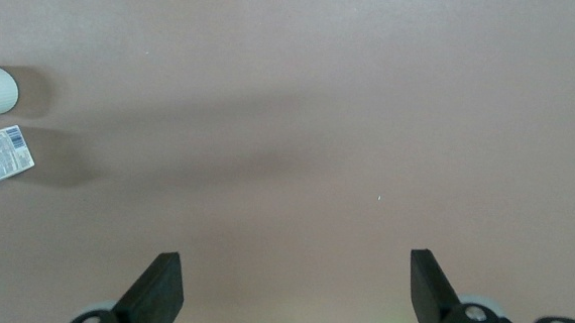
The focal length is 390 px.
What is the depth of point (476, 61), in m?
0.61
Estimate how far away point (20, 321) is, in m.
0.71
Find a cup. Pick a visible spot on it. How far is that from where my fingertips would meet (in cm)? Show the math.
Where the fingertips would meet: pixel (297, 256), depth ≈ 16.4 cm
Cup: pixel (8, 88), depth ≈ 59.6 cm
Ahead = object depth − fingertip depth = 59.6 − 16.4 = 43.2 cm
Right of the fingertips ≈ -47.5 cm
Down from the fingertips ≈ -10.0 cm
Distance = √(ahead² + right² + down²) = √(43.2² + (-47.5)² + (-10.0)²) = 65.0 cm
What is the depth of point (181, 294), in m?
0.15
